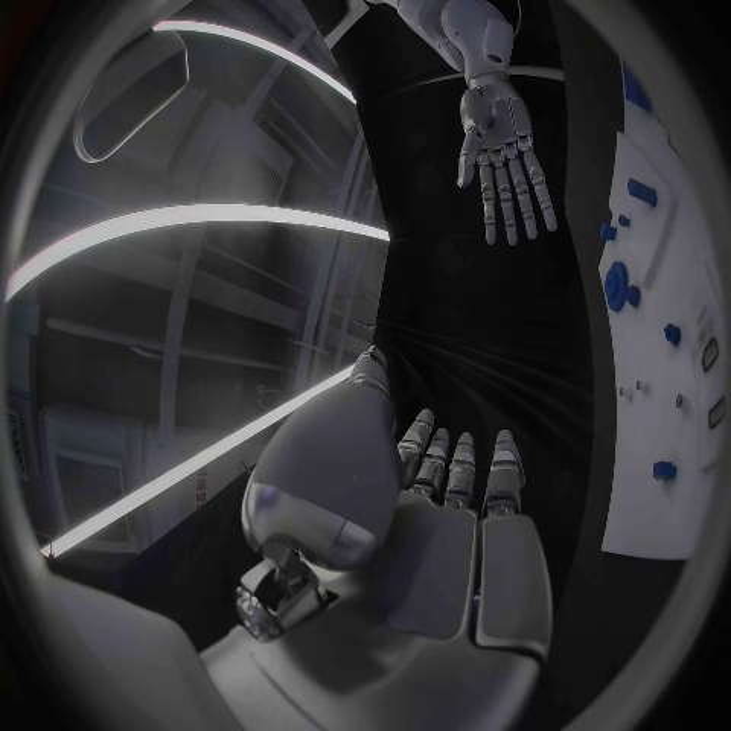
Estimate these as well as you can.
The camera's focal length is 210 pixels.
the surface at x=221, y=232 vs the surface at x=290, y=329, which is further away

The surface at x=290, y=329

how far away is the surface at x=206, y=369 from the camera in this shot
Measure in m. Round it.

1.6 m

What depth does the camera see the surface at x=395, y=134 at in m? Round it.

0.9 m

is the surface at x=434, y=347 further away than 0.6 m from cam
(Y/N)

Y

